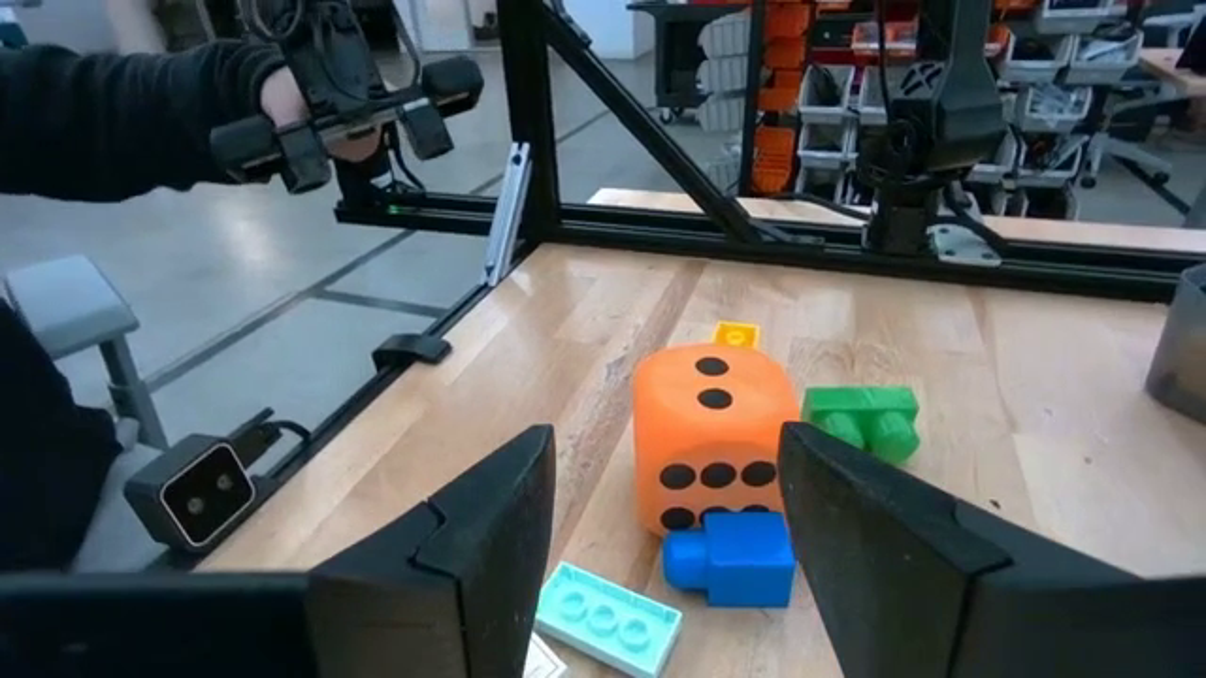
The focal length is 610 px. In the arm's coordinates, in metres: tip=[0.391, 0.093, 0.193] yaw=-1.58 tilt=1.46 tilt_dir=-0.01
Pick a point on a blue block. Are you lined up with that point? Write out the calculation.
Blue block: at (730, 558)
Going straight down, the gripper lands: below the image
Error right in the image ≈ 0.039 m
Error up in the image ≈ 0.111 m
Image right, in the arm's axes = (cos(yaw), sin(yaw)) = (cos(-1.58), sin(-1.58)) = (-0.009, -1.000)
Image up, in the arm's axes = (-sin(yaw), cos(yaw)) = (1.000, -0.009)
Move = error right * image right + error up * image up = 0.039 * (-0.009, -1.000) + 0.111 * (1.000, -0.009) = (0.111, -0.040) m
Goal = tip + move = (0.391, 0.093) + (0.111, -0.040) = (0.502, 0.053) m
Length of the move = sqrt(0.111^2 + (-0.040)^2) = 0.118 m
Lined up (within 0.02 m)? 0.118 >= 0.02, so no
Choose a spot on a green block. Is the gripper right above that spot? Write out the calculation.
Green block: at (863, 415)
Going straight down, the gripper lands: below the image
Error right in the image ≈ 0.134 m
Error up in the image ≈ 0.209 m
Image right, in the arm's axes = (cos(yaw), sin(yaw)) = (cos(-1.58), sin(-1.58)) = (-0.009, -1.000)
Image up, in the arm's axes = (-sin(yaw), cos(yaw)) = (1.000, -0.009)
Move = error right * image right + error up * image up = 0.134 * (-0.009, -1.000) + 0.209 * (1.000, -0.009) = (0.208, -0.136) m
Goal = tip + move = (0.391, 0.093) + (0.208, -0.136) = (0.599, -0.043) m
Length of the move = sqrt(0.208^2 + (-0.136)^2) = 0.249 m
Lined up (within 0.02 m)? 0.249 >= 0.02, so no
